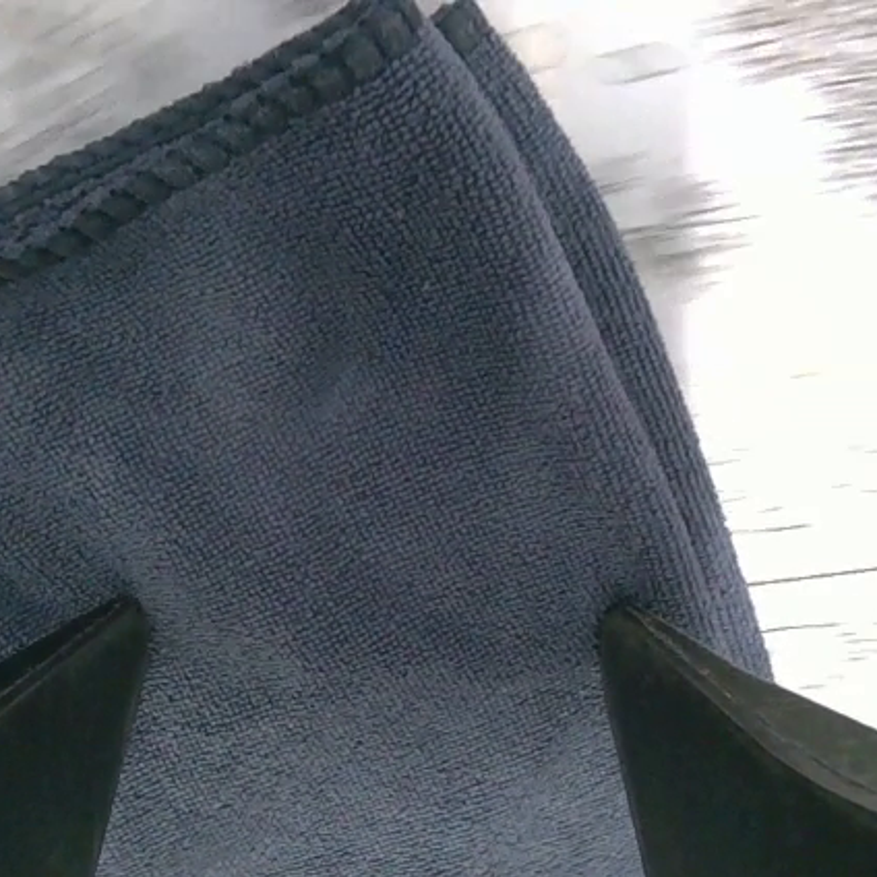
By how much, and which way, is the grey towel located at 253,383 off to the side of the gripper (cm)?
left by 1.7
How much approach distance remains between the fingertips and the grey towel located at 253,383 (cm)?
1.7
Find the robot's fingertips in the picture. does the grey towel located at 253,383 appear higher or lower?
higher
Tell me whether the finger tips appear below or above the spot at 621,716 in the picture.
above
